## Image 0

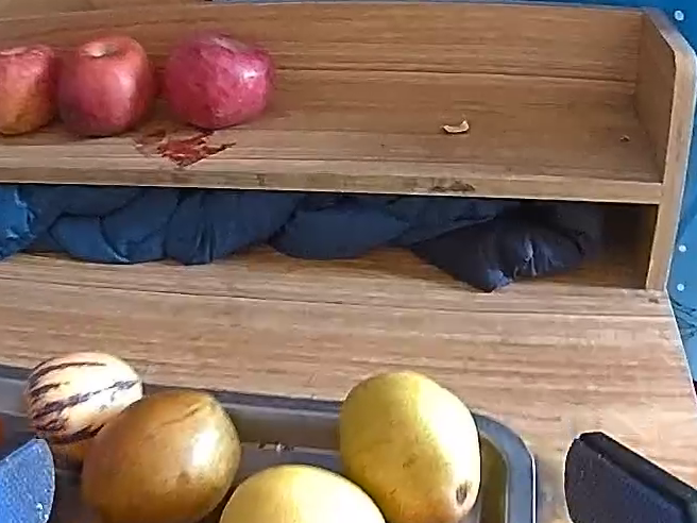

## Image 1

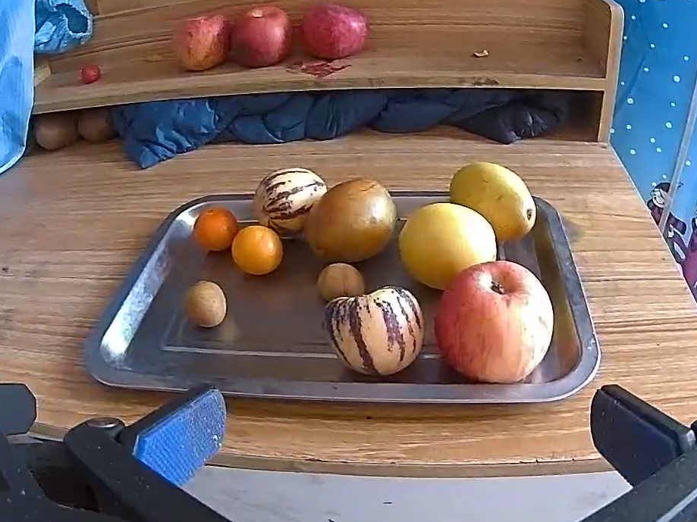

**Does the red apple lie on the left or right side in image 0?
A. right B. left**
B.

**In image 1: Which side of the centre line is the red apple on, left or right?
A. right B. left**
A.

